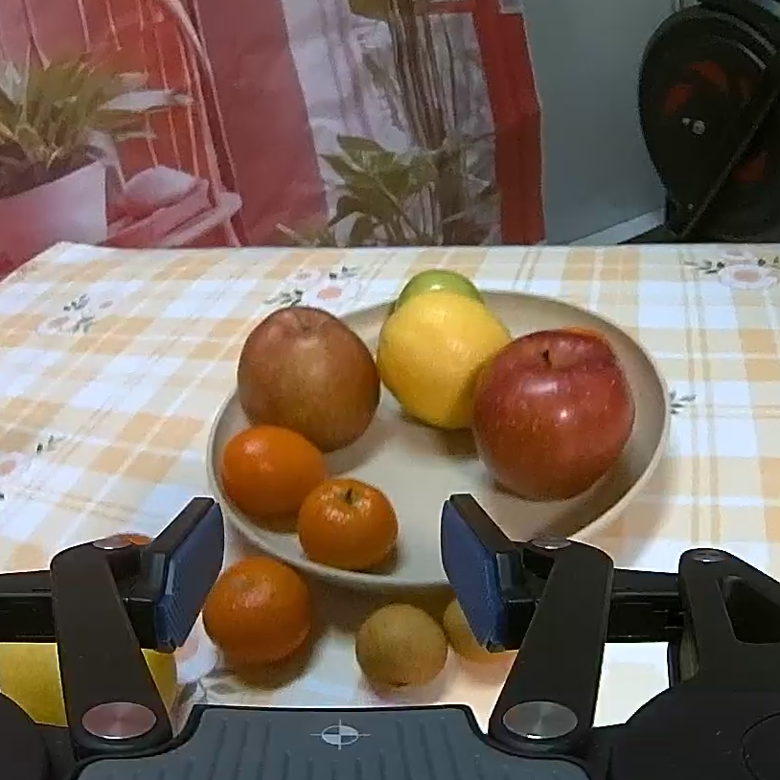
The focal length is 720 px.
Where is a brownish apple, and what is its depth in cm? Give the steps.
Pixel: (310, 379)
Endpoints: (242, 349), (377, 403)
Size in pixels = √((377 − 242)² + (403 − 349)²) = 145 px
Physical size ≈ 6.3 cm
Depth = focal length × physical size / size in pixels = 720 × 6.3 / 145 = 31.3 cm
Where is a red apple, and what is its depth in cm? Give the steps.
Pixel: (555, 424)
Endpoints: (475, 438), (632, 392)
Size in pixels = √((632 − 475)² + (438 − 392)²) = 164 px
Physical size ≈ 5.8 cm
Depth = focal length × physical size / size in pixels = 720 × 5.8 / 164 = 25.5 cm
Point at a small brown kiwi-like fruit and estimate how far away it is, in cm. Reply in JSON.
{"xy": [400, 646], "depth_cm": 20.4}
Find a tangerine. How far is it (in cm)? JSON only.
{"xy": [257, 609], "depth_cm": 22.1}
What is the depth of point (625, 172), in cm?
150.0
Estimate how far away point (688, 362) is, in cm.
32.5
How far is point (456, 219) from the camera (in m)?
1.007
